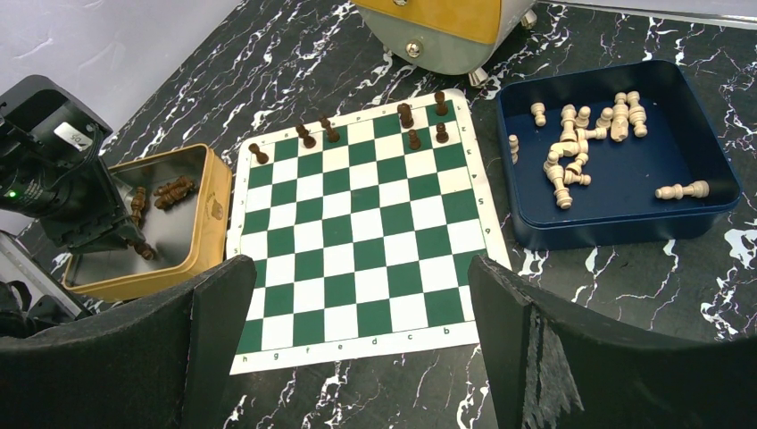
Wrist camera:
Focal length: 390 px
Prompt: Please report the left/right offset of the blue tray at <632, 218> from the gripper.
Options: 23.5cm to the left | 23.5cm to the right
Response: 23.5cm to the right

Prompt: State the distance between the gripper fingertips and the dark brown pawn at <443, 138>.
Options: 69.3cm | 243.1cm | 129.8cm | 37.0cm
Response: 37.0cm

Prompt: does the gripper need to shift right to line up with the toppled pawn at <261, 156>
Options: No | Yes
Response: No

